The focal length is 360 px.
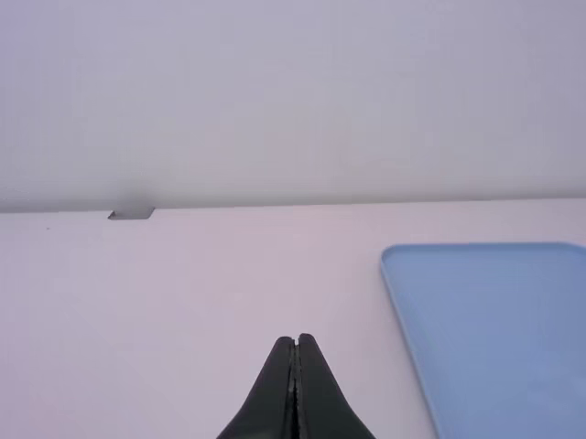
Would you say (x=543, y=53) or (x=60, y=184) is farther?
(x=60, y=184)

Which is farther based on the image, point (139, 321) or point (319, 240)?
point (319, 240)

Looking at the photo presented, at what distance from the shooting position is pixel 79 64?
19.55 inches

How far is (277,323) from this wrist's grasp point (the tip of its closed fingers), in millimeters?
281

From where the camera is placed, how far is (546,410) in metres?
0.281

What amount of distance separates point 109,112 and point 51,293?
0.275m

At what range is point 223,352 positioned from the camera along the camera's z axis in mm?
337

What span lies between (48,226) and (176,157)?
8.51 inches

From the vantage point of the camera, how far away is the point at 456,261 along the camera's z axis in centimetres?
44.9

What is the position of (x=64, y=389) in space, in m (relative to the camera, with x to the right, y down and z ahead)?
(-0.197, 0.142, 0.305)

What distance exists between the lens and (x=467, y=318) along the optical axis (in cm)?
36.5

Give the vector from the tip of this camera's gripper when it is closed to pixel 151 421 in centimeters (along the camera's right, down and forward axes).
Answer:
(-11.3, 12.1, 18.5)

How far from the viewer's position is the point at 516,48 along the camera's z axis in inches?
19.66

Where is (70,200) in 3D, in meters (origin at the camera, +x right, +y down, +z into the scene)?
(-0.376, -0.039, 0.598)

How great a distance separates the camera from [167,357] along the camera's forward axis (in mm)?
332

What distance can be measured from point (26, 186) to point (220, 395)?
51.6cm

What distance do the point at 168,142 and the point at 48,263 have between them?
23.6 centimetres

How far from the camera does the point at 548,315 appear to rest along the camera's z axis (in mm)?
367

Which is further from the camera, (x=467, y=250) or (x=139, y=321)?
(x=467, y=250)

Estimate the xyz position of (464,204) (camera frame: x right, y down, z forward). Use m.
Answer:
(0.278, -0.032, 0.583)

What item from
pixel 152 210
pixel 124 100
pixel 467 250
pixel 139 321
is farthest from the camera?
pixel 152 210

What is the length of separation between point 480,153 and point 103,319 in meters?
0.581

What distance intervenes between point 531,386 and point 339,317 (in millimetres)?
174

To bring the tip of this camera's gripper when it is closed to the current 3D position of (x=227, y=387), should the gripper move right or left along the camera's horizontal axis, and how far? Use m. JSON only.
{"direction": "left", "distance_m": 0.057}

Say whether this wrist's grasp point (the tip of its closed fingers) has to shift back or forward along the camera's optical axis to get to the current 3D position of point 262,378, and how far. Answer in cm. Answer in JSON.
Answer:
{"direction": "back", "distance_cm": 2.7}

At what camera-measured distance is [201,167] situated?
0.577 m

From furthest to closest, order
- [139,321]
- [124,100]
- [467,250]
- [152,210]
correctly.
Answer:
1. [152,210]
2. [124,100]
3. [467,250]
4. [139,321]
